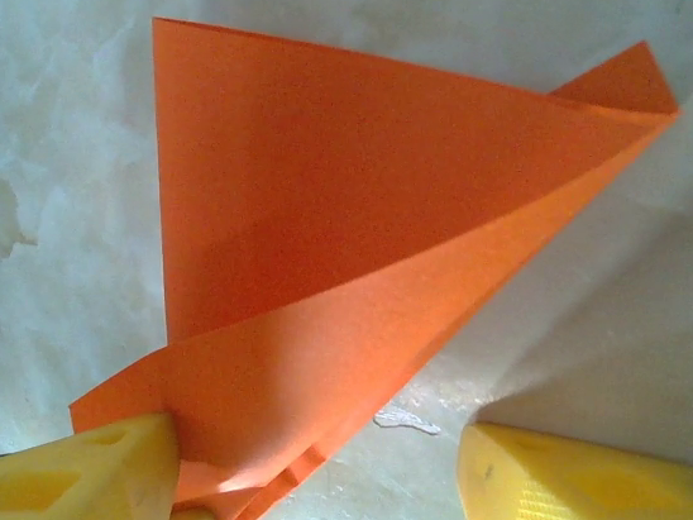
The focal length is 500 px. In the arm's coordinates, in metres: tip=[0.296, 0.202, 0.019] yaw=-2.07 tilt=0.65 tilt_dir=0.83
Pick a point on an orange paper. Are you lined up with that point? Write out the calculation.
Orange paper: at (352, 196)
Going straight down, the gripper lands at: (344, 428)
Gap right in the image ≈ -0.002 m
Gap up in the image ≈ 0.045 m
Image right, in the arm's axes = (cos(yaw), sin(yaw)) = (cos(-2.07), sin(-2.07)) = (-0.479, -0.878)
Image up, in the arm's axes = (-sin(yaw), cos(yaw)) = (0.878, -0.479)
Move = gap right · image right + gap up · image up = -0.002 · (-0.479, -0.878) + 0.045 · (0.878, -0.479) = (0.040, -0.020) m
New position = tip + move = (0.296, 0.202) + (0.040, -0.020) = (0.336, 0.182) m
Length of the move = √(0.040² + (-0.020)²) = 0.045 m
Lined up (within 0.02 m)? 0.045 ≥ 0.02, so no
